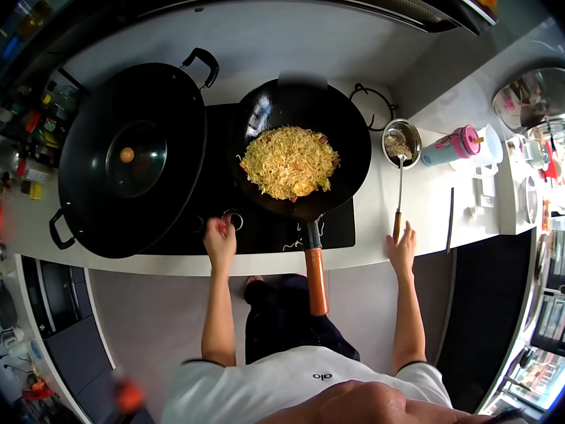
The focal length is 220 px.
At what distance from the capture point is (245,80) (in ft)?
1.345

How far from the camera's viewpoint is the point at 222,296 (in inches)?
16.56

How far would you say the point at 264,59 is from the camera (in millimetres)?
408

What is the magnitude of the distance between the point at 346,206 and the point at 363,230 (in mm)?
84

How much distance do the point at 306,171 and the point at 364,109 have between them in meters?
0.336

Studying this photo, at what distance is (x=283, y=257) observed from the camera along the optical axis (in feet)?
1.852

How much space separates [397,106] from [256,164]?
20.29 inches

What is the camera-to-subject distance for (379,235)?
0.581m

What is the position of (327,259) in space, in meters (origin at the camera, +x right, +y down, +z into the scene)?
(0.123, 0.130, 0.574)

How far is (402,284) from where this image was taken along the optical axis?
1.462ft

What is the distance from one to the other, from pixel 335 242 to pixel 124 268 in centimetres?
62.7

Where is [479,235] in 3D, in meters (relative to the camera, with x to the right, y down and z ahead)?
(0.824, 0.102, 0.623)

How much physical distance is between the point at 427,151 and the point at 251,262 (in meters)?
0.630

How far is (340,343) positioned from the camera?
1.736 feet

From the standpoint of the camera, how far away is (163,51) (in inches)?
14.01

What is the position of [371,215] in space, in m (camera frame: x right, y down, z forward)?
(0.256, 0.011, 0.589)

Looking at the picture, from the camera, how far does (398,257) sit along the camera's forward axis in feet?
1.621
